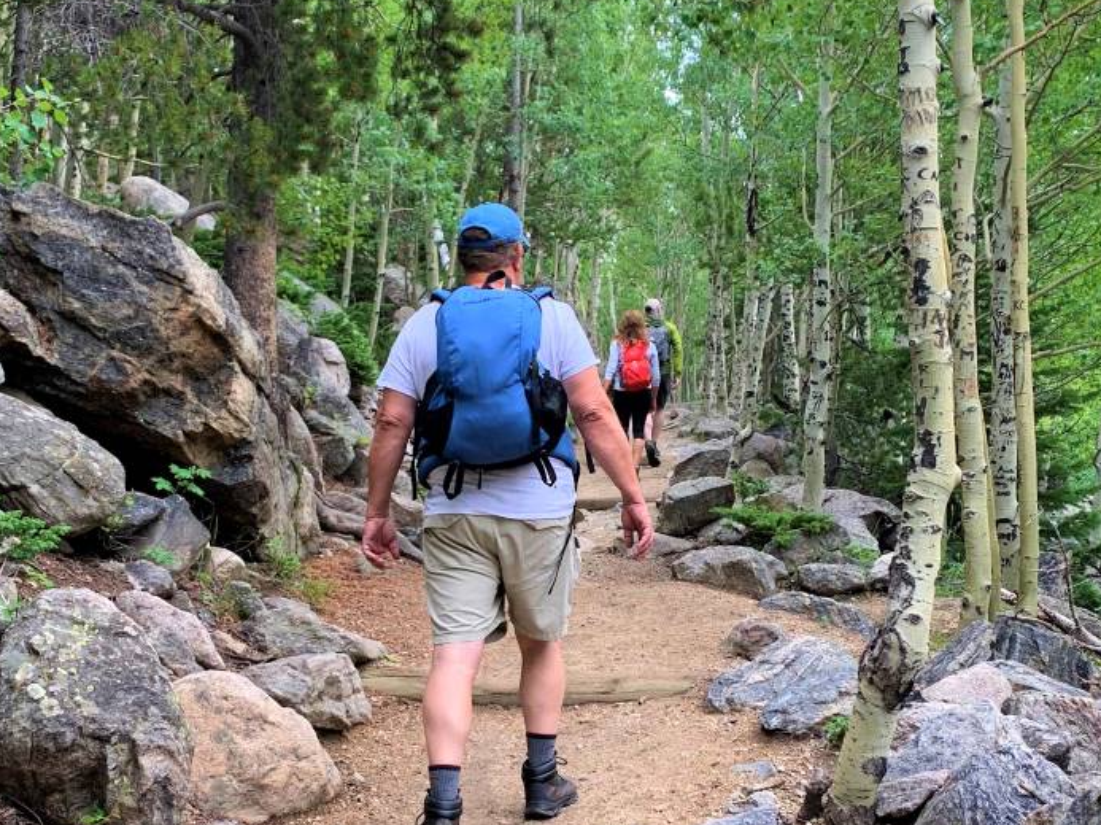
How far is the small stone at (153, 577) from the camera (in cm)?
624.6
